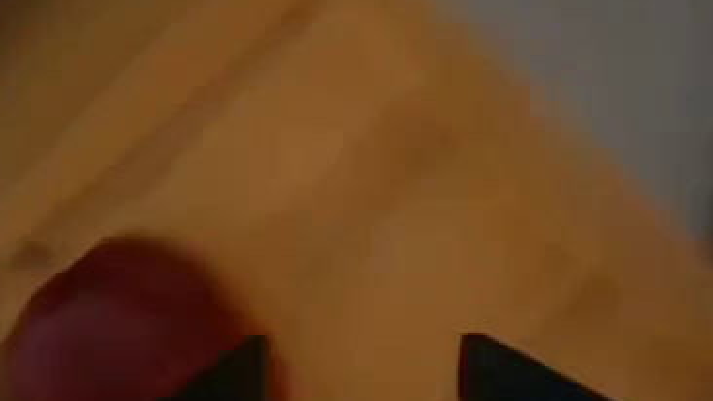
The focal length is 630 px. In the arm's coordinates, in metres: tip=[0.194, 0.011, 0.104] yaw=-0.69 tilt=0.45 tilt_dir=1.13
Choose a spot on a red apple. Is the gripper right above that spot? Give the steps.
Red apple: pixel (108, 357)
Spot straight below the gripper: (385, 336)
Offset right in the image ≈ -0.080 m
Offset up in the image ≈ -0.004 m
Image right, in the arm's axes = (cos(yaw), sin(yaw)) = (cos(-0.69), sin(-0.69)) = (0.771, -0.637)
Image up, in the arm's axes = (-sin(yaw), cos(yaw)) = (0.637, 0.771)
Move = offset right × image right + offset up × image up = -0.080 × (0.771, -0.637) + (-0.004) × (0.637, 0.771) = (-0.064, 0.048) m
Goal = tip + move = (0.194, 0.011) + (-0.064, 0.048) = (0.130, 0.059) m
Length of the move = √((-0.064)² + 0.048²) = 0.080 m
Lined up (within 0.02 m)? 0.080 ≥ 0.02, so no
